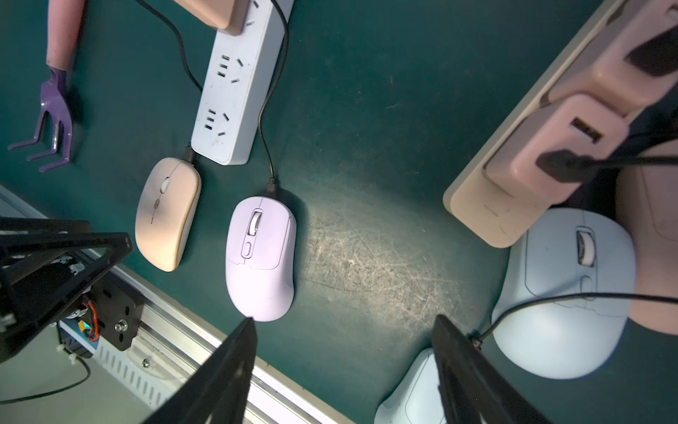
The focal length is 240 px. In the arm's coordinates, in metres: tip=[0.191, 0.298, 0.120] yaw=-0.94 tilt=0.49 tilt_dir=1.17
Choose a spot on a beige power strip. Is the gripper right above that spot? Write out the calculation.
Beige power strip: at (476, 209)
Going straight down, the gripper lands at: (380, 258)
Error right in the picture ≈ 0.065 m
Error up in the picture ≈ 0.043 m
Picture right, in the arm's axes = (cos(yaw), sin(yaw)) = (cos(-0.94), sin(-0.94)) = (0.590, -0.808)
Picture up, in the arm's axes = (-sin(yaw), cos(yaw)) = (0.808, 0.590)
Move = error right × picture right + error up × picture up = 0.065 × (0.590, -0.808) + 0.043 × (0.808, 0.590) = (0.073, -0.027) m
New position = tip + move = (0.191, 0.298) + (0.073, -0.027) = (0.264, 0.271) m
Length of the move = √(0.073² + (-0.027)²) = 0.078 m
Lined up (within 0.02 m)? 0.078 ≥ 0.02, so no
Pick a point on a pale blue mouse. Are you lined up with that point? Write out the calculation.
Pale blue mouse: at (559, 290)
Going straight down, the gripper lands at: (380, 258)
Error right in the picture ≈ 0.109 m
Error up in the picture ≈ -0.002 m
Picture right, in the arm's axes = (cos(yaw), sin(yaw)) = (cos(-0.94), sin(-0.94)) = (0.590, -0.808)
Picture up, in the arm's axes = (-sin(yaw), cos(yaw)) = (0.808, 0.590)
Move = error right × picture right + error up × picture up = 0.109 × (0.590, -0.808) + (-0.002) × (0.808, 0.590) = (0.063, -0.089) m
New position = tip + move = (0.191, 0.298) + (0.063, -0.089) = (0.254, 0.209) m
Length of the move = √(0.063² + (-0.089)²) = 0.109 m
Lined up (within 0.02 m)? 0.109 ≥ 0.02, so no
